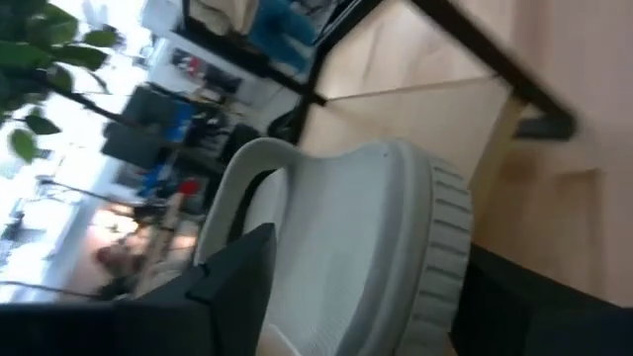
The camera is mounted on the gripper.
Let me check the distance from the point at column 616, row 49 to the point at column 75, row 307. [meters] The actual distance between the point at column 616, row 49 and the point at column 75, row 307 is close to 0.204 m.
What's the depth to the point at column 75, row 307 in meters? The distance between the camera and the point at column 75, row 307 comes out to 0.035 m.
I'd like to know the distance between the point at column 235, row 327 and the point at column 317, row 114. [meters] The estimated distance from the point at column 317, row 114 to the point at column 235, row 327 is 0.393 m.
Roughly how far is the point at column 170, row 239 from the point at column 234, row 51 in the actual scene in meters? Between the point at column 170, row 239 and the point at column 234, row 51, the distance is 2.751 m.
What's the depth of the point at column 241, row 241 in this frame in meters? The point at column 241, row 241 lies at roughly 0.089 m from the camera.
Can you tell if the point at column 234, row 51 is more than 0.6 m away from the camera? no
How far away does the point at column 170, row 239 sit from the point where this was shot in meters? The distance from the camera to the point at column 170, row 239 is 2.678 m.
